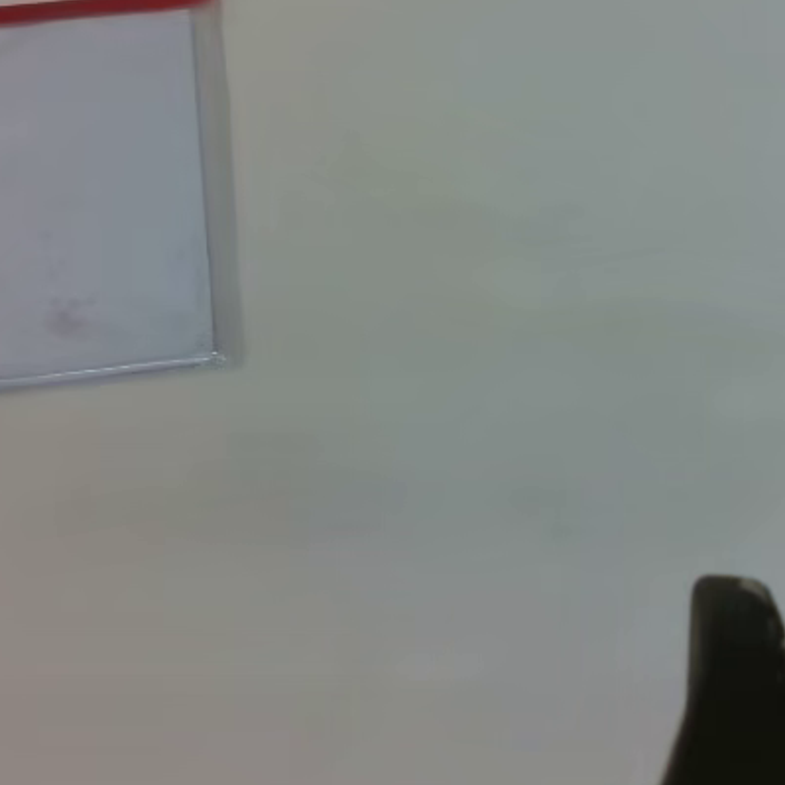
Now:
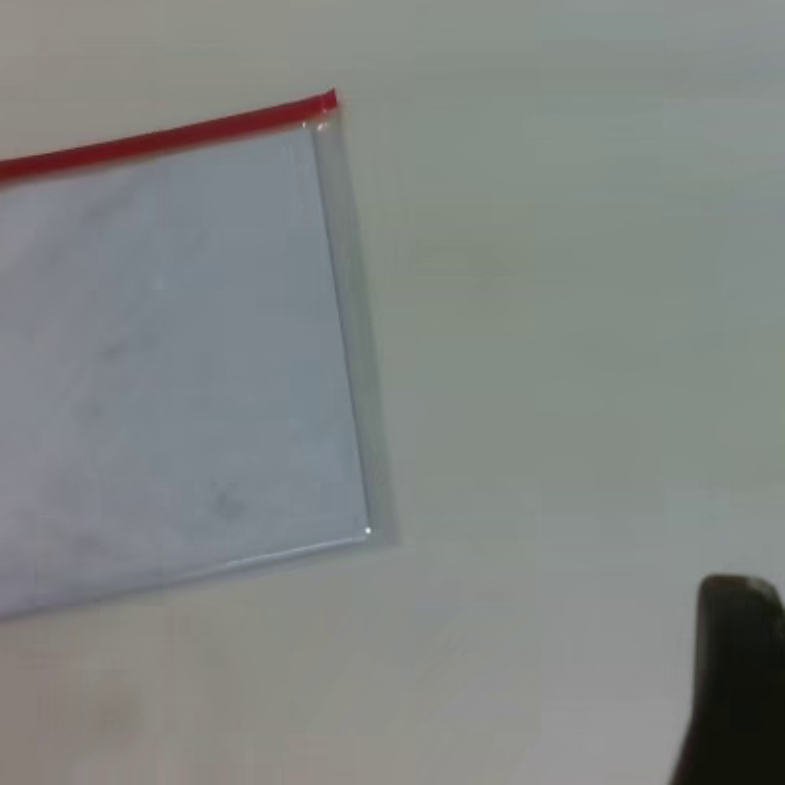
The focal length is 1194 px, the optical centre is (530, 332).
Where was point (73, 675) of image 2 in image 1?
out of view
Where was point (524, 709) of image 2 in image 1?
[353, 516]
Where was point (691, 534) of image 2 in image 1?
[530, 371]
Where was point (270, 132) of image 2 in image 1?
[149, 13]
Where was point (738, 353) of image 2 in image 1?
[584, 225]
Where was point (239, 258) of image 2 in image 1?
[104, 113]
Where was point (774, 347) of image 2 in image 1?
[617, 222]
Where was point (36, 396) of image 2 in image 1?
out of view
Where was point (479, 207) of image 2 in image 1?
[348, 90]
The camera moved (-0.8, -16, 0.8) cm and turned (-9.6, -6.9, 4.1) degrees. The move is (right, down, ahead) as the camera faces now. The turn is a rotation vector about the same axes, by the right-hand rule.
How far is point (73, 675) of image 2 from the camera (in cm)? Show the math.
Same point in image 1: out of view, so can't triangulate
Depth by eye ≈ 51.6 cm
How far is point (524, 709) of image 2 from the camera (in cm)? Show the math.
Same point in image 1: (353, 516)
Lens distortion: small
With the camera's turn undone = (353, 516) rotated by (9.6, 6.9, -4.1) degrees = (506, 320)
Parallax in y = 320 - 709 = -389 px
Pixels from centre = 320 - 332 = -12 px
Depth = (focal length * move down - pixels from centre * move ahead) / parallax = (1194 * (-16) - (-12) * 0.8) / (-389) = (-19104 - (-9.6)) / (-389) = -19094.4 / (-389) = 49.1 cm
